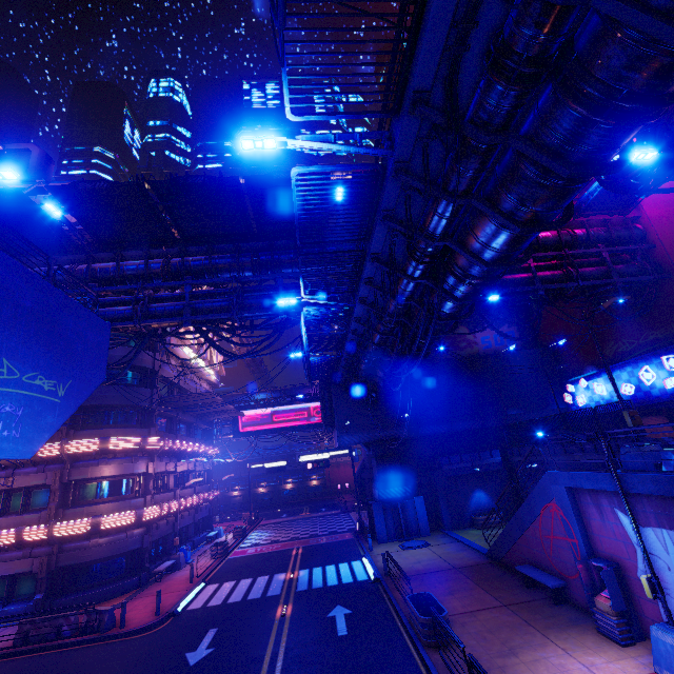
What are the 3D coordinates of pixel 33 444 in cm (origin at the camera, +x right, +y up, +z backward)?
(-989, -351, -1097)

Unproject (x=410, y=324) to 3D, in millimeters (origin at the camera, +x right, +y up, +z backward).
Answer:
(2925, 484, -13469)

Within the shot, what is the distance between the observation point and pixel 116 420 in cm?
2406

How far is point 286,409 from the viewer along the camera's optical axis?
4700cm

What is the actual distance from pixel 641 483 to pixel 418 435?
67.6 ft

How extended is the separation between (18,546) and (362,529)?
900 inches

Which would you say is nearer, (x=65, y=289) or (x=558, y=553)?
(x=558, y=553)

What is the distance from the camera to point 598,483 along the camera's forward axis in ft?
35.8

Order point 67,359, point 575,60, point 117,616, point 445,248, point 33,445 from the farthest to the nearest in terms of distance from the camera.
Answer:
point 117,616 → point 67,359 → point 33,445 → point 445,248 → point 575,60

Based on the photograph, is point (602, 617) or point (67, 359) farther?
point (67, 359)

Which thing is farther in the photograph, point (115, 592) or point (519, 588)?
point (115, 592)

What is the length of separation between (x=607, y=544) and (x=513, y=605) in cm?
455

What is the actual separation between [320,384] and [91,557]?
60.7 feet

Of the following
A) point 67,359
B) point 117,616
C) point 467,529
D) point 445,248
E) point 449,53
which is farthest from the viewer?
point 467,529

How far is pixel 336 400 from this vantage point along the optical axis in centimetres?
2811

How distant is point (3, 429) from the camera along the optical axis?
9.98 meters

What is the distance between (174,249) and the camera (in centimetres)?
1920

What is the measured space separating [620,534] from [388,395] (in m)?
18.5

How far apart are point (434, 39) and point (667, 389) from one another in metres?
25.6

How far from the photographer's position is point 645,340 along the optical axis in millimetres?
22594

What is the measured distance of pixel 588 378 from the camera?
2661cm

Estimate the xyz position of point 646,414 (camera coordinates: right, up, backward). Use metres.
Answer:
(21.77, -5.45, -23.73)

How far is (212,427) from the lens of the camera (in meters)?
40.7
